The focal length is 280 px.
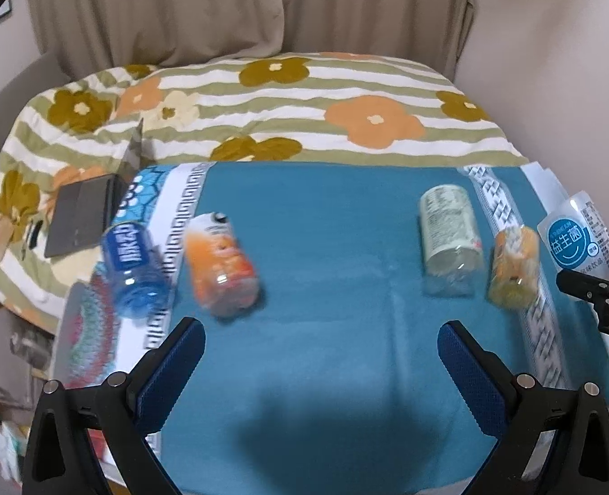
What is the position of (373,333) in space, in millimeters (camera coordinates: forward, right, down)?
(248, 64, 82)

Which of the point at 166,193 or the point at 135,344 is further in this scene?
the point at 166,193

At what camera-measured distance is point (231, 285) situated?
0.221 metres

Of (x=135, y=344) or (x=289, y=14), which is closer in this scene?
(x=135, y=344)

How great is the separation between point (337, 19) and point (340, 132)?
2.620 feet

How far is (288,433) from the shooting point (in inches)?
7.89

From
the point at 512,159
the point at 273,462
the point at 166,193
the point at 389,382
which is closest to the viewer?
the point at 273,462

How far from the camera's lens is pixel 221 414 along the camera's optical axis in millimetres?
208

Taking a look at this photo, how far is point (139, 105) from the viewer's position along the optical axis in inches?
32.60

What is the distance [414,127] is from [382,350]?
69.7 cm

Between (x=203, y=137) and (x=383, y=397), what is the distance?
0.762 meters

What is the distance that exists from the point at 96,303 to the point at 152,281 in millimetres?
115

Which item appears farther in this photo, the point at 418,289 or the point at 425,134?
the point at 425,134

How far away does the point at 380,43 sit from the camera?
106.0 cm

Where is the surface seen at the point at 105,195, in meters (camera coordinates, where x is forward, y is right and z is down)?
(0.619, -0.560, -0.139)

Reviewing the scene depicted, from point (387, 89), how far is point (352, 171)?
2.216 feet

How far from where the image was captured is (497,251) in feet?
0.849

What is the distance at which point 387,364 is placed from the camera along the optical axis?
0.760 ft

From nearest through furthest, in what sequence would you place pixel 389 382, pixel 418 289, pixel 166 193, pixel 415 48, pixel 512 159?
pixel 389 382 → pixel 418 289 → pixel 166 193 → pixel 512 159 → pixel 415 48

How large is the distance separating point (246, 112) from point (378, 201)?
2.010 feet

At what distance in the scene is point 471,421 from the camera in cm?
19.2

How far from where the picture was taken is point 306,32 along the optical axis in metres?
1.018

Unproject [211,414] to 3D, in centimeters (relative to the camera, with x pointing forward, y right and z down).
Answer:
(20.8, -8.6, 15.0)
